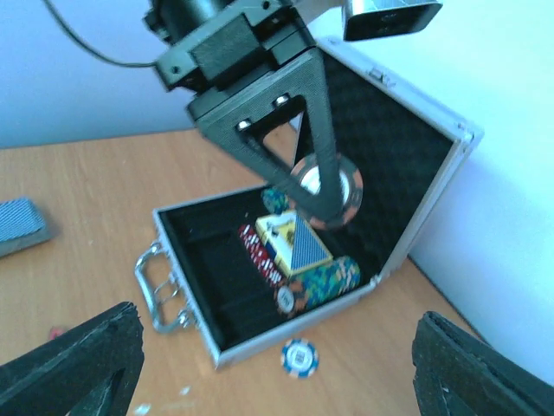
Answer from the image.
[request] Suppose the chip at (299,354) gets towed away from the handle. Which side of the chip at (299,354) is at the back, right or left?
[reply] left
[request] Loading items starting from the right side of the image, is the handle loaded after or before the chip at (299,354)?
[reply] after
